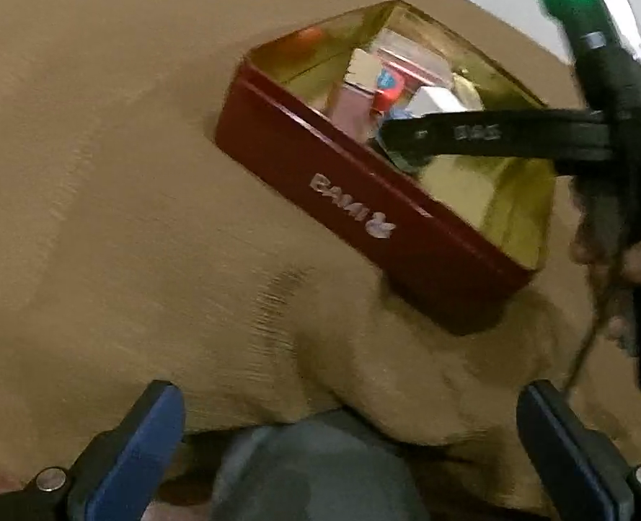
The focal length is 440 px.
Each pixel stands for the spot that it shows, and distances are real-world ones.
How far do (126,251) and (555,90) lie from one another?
24.14 inches

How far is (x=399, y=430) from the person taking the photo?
23.4 centimetres

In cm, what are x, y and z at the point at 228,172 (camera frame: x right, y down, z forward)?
(-5.7, -5.4, 26.7)

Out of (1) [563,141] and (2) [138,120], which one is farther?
(2) [138,120]

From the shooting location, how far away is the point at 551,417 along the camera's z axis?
0.09 meters

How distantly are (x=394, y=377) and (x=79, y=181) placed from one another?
222 millimetres

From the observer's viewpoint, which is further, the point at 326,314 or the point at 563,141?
the point at 326,314

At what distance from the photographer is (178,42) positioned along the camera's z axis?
330 millimetres

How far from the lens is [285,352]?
0.23 meters

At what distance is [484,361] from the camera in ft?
0.90

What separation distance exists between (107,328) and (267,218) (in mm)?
111

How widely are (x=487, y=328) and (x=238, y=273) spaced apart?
0.552 ft

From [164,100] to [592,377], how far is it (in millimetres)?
382

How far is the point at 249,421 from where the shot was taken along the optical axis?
0.744 feet

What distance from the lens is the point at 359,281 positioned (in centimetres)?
26.2

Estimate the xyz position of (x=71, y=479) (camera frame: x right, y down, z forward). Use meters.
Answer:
(-0.048, 0.041, 0.068)

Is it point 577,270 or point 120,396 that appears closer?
point 120,396

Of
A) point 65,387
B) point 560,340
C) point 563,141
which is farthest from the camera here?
point 560,340

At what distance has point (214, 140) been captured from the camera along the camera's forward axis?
276mm

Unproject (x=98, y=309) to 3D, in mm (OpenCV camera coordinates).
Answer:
(-117, 25, 213)

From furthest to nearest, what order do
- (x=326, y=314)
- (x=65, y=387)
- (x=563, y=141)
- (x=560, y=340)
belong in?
(x=560, y=340)
(x=326, y=314)
(x=65, y=387)
(x=563, y=141)

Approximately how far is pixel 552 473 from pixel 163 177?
0.25 meters

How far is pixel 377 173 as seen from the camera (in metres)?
0.22
